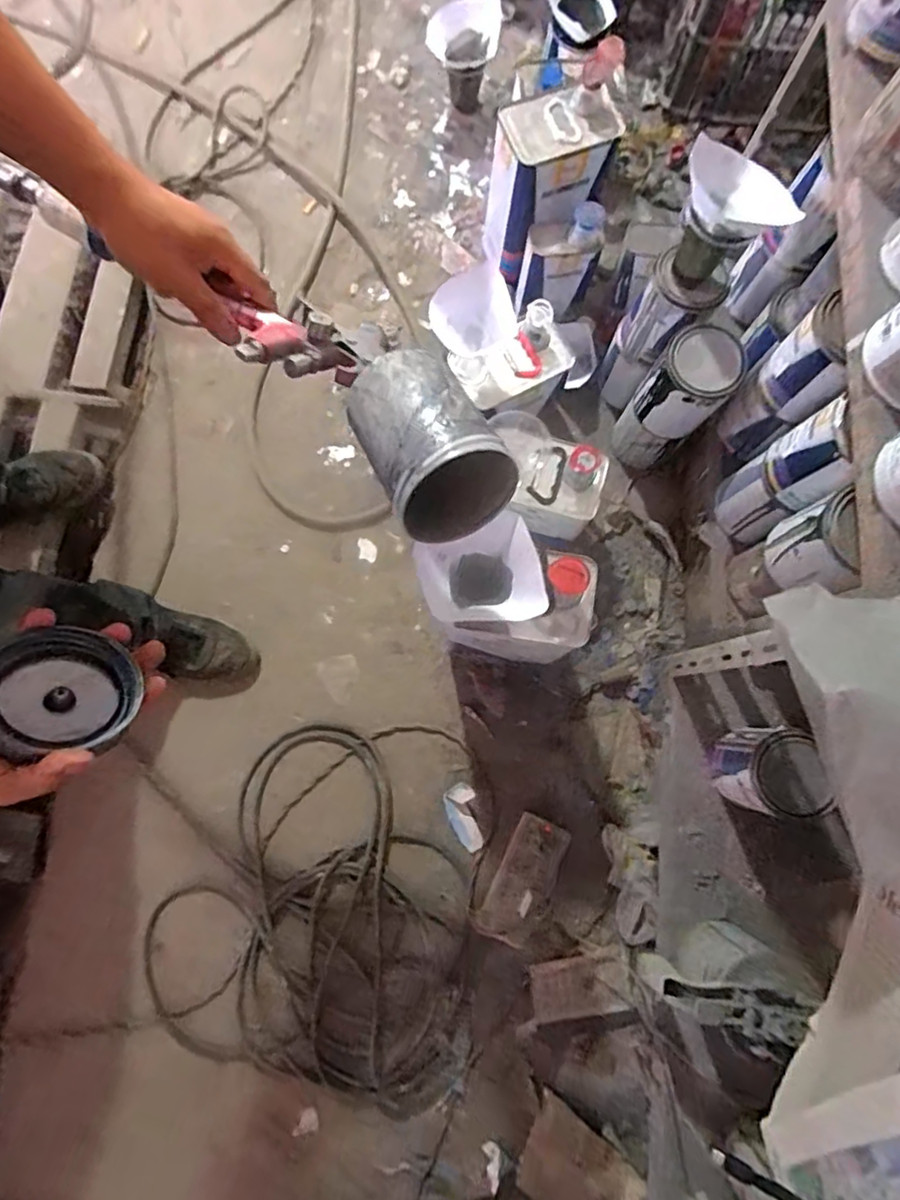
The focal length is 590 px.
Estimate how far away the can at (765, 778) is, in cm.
77.0
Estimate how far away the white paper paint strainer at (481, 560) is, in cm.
56.9
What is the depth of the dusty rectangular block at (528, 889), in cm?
87.6
